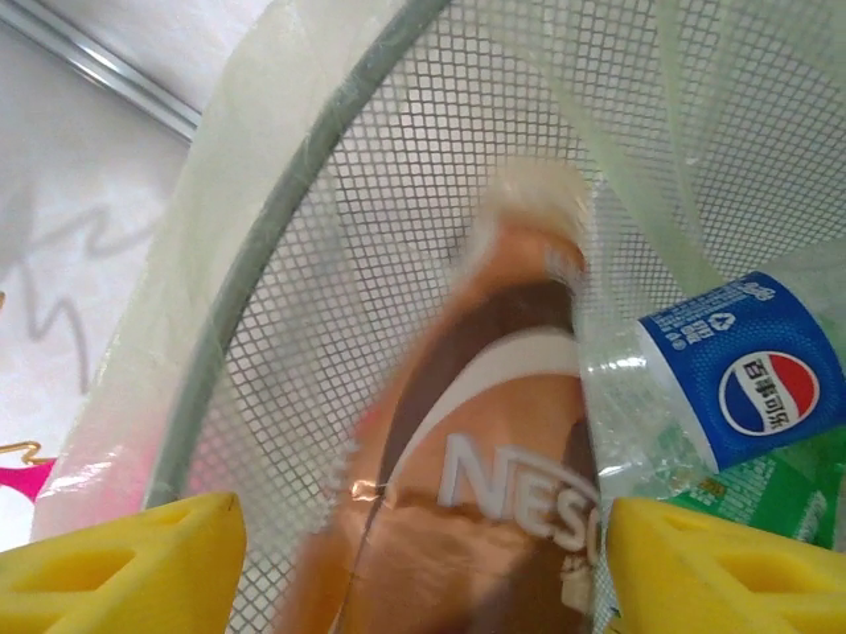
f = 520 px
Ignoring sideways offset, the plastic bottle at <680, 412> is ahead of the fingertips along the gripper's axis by 7.1 centimeters.
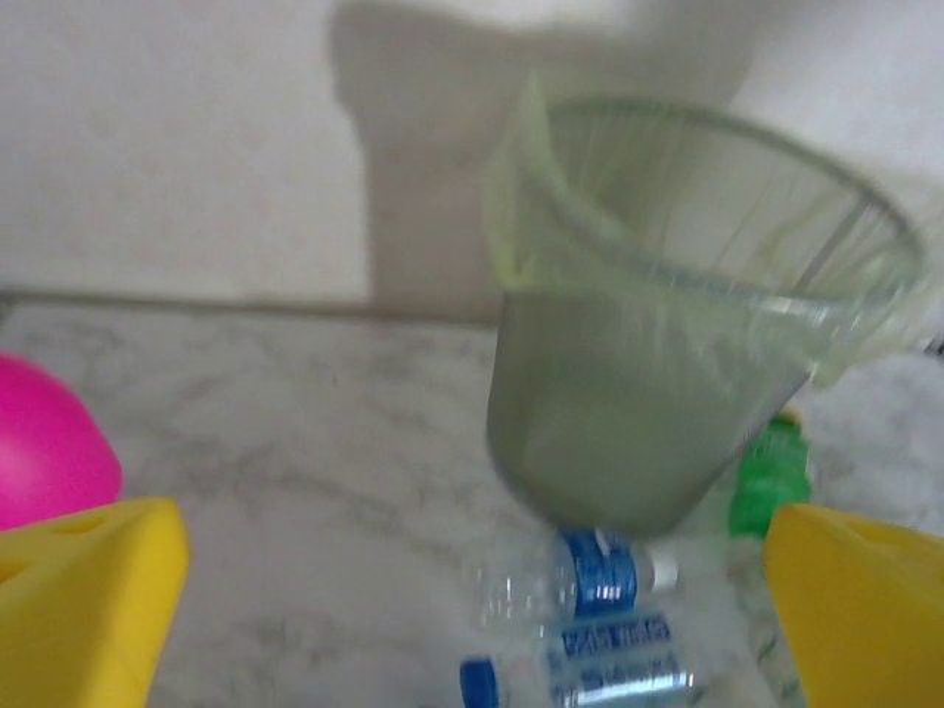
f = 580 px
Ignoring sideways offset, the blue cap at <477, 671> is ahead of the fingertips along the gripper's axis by 15.0 centimeters.
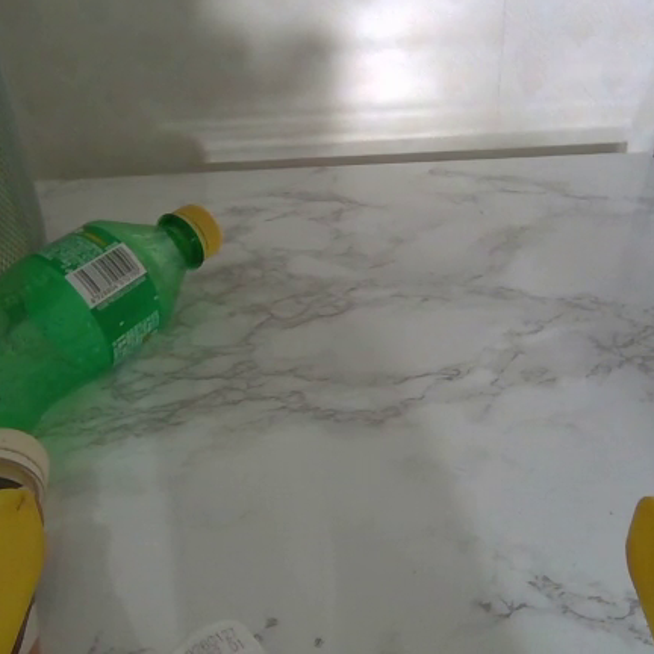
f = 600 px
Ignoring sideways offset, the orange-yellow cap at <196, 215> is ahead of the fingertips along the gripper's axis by 22.7 centimeters.
